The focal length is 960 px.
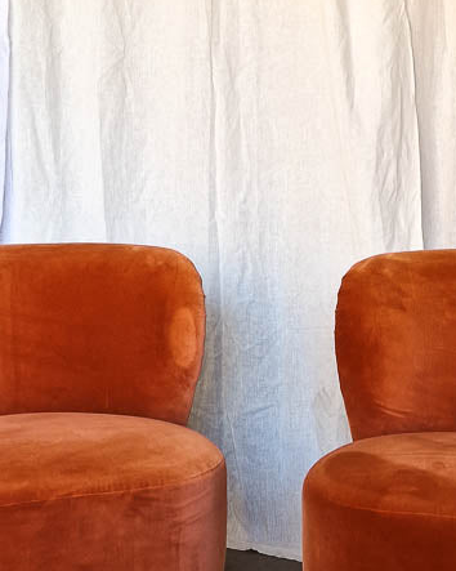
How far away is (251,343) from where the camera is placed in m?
2.63

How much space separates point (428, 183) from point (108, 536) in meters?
1.48

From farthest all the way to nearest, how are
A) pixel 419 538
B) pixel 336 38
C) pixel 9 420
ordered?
pixel 336 38, pixel 9 420, pixel 419 538

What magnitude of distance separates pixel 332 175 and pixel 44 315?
958mm

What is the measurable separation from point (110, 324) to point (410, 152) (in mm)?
1017

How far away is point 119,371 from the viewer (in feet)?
6.44

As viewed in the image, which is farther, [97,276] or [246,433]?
[246,433]

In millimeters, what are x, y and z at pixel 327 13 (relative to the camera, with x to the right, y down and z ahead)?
(265, -718, 2551)

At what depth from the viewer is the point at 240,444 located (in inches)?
104

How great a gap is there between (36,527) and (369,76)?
1.55 m

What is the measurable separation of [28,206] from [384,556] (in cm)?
159

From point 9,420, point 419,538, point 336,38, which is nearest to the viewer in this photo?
point 419,538

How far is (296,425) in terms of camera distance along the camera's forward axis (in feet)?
8.59

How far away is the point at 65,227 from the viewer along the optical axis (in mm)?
2669

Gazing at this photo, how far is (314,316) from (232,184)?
424mm

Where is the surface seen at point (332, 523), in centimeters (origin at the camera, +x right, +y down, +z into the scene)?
(16, 37, 148)

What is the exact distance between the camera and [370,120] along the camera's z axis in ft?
8.28

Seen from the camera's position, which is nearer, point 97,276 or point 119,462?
point 119,462

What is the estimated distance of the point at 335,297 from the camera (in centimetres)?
259

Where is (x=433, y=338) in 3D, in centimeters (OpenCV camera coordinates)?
(40, 10, 183)

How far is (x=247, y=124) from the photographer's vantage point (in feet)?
8.62

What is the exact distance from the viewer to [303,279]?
2.60 metres
